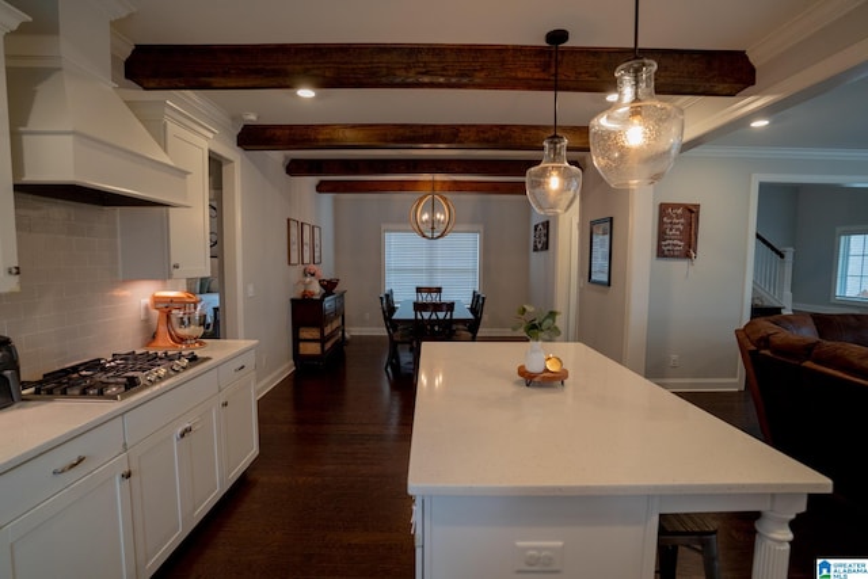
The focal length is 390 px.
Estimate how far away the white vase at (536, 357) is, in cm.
181.5
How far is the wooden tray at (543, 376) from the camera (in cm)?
177.7
